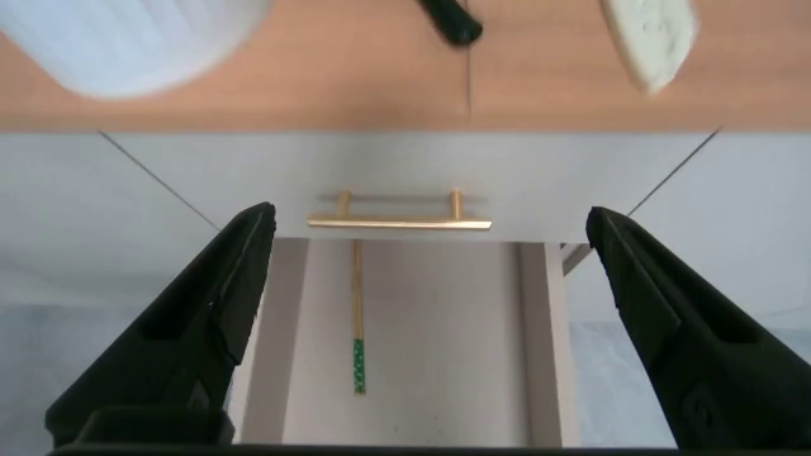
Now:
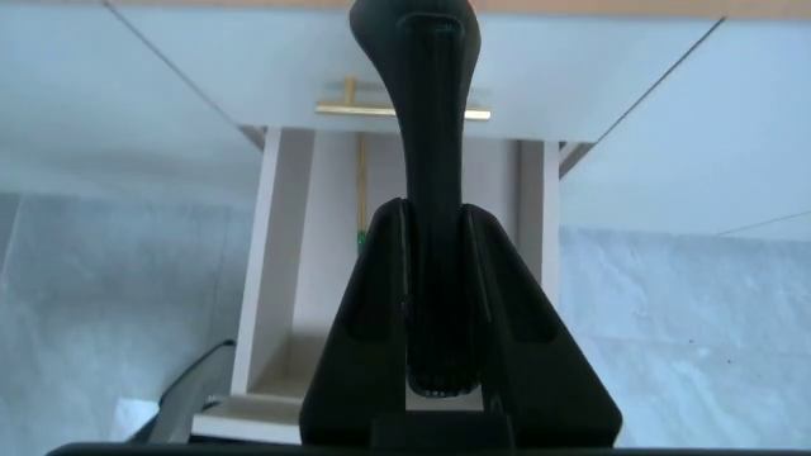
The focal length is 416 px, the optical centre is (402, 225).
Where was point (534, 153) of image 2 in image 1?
[534, 255]
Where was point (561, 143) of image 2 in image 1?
[562, 244]
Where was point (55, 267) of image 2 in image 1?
[22, 385]
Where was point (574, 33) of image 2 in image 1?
[571, 145]
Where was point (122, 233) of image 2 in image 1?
[102, 344]
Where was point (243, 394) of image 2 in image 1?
out of view
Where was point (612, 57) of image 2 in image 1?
[610, 165]
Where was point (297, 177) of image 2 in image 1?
[289, 286]
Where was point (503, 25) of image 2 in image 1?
[499, 140]
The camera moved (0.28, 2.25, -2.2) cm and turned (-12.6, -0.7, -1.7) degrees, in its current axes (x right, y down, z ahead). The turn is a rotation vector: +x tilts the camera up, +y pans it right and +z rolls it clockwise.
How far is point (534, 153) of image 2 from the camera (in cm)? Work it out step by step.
Same point in image 1: (534, 255)
Lens distortion: small
Without the rotation = (534, 255) rotated by (12.6, 0.7, 1.7) degrees = (541, 167)
Disparity in y = 167 − 153 = 14 px
Pixels from centre = 167 − 225 = -58 px
Depth = (focal length × move down − pixels from centre × move ahead) ÷ disparity = (416 × 2.25 − (-58) × (-2.2)) ÷ 14 = (936 − 127.6) ÷ 14 = 808.4 ÷ 14 = 57.7 cm
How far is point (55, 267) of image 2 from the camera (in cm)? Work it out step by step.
Same point in image 1: (22, 385)
Lens distortion: small
Without the rotation = (22, 385) rotated by (12.6, 0.7, 1.7) degrees = (48, 275)
Disparity in y = 275 − 267 = 8 px, too small to triangulate
Estimated depth ≈ 109.0 cm
